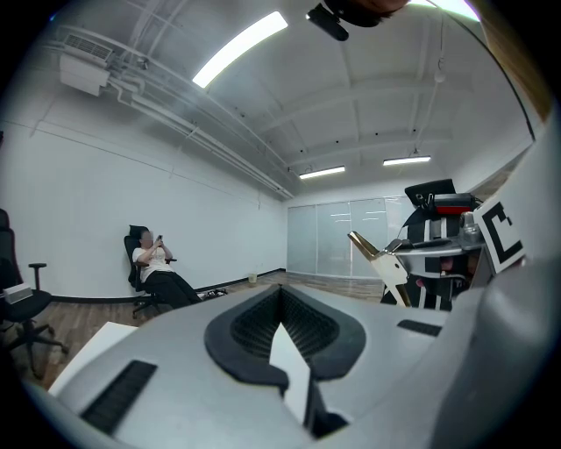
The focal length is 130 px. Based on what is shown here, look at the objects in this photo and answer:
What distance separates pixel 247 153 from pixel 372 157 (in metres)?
3.756

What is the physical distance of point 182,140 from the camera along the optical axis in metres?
1.921

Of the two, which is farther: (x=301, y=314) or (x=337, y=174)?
(x=337, y=174)

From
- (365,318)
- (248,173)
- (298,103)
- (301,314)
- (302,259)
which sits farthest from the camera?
(302,259)

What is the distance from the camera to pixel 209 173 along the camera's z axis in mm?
2500

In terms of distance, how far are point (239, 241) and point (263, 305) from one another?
3284 millimetres

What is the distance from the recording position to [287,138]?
3243 mm

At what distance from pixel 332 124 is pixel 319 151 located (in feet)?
3.299

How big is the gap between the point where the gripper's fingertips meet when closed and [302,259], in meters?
4.572

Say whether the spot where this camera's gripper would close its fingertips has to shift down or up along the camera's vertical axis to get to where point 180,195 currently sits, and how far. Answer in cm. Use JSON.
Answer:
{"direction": "up", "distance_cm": 54.1}

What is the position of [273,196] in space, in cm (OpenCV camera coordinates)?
(-17.9, -90.6, 456.3)

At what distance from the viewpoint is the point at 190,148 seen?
6.851ft

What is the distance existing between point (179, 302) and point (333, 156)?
481.0cm

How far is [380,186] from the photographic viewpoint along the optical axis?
3.421 metres

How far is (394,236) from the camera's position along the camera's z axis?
3037mm

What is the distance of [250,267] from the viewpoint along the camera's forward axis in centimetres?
343.7

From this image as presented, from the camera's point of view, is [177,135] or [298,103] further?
[298,103]

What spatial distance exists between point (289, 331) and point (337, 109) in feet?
11.640

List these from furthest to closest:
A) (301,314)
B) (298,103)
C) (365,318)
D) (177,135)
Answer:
(298,103) → (177,135) → (301,314) → (365,318)

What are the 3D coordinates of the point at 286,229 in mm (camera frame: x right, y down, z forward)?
(276, 256, 5070)

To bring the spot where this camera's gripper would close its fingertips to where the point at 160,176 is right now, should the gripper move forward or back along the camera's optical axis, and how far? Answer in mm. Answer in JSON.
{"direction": "forward", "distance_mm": 1561}

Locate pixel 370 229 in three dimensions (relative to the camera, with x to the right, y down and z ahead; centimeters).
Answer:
(267.8, 19.5, 342.6)

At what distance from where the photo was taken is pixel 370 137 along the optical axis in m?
2.796

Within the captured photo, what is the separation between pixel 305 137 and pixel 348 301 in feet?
12.971

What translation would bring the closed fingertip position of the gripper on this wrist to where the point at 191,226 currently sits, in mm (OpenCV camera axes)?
(-1618, 21, 2066)

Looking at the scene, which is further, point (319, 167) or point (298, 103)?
point (319, 167)

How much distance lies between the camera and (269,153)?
3.487m
